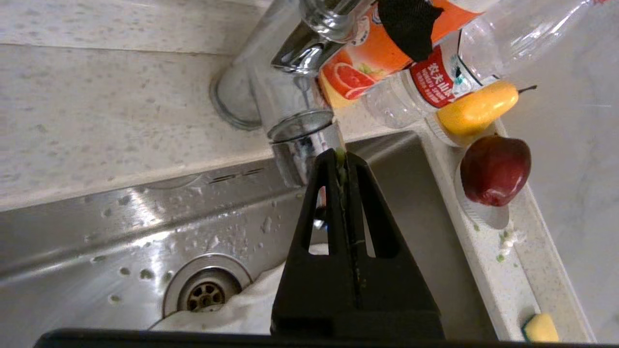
What's the camera's distance to pixel (450, 259) in inches? Digits only. 15.9
Depth check: which is nearer the camera, pixel (149, 104) or pixel (518, 239)? pixel (149, 104)
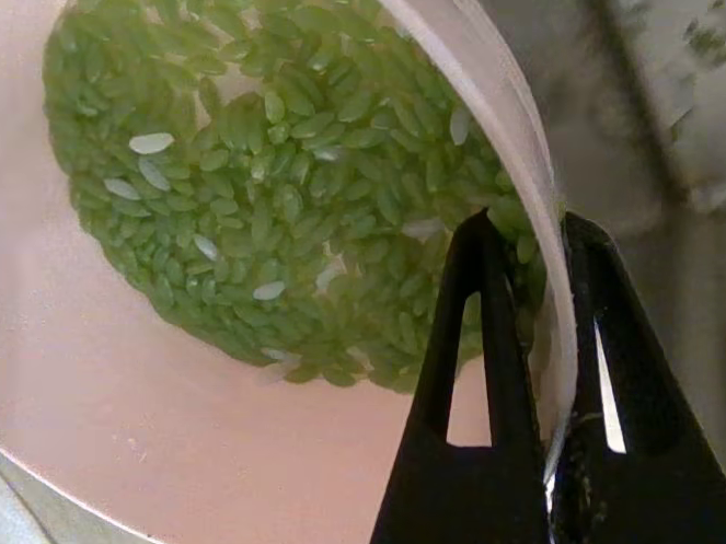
What's the camera's distance to pixel (687, 158) in inches? Digits only. 13.5
Depth check: which is nearer the camera, pixel (11, 253) or pixel (622, 117)? pixel (11, 253)
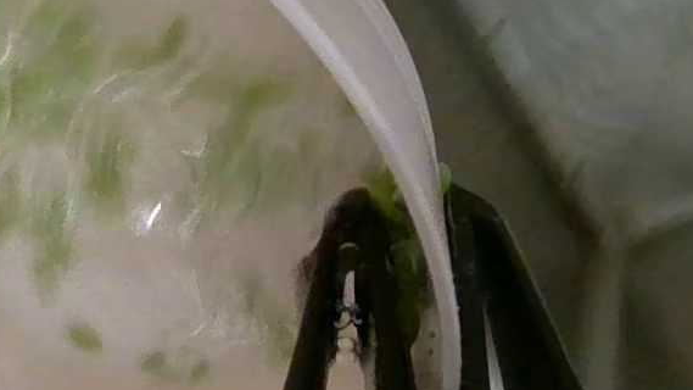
What's the camera's distance to pixel (687, 233) in inches? Digits only. 16.5
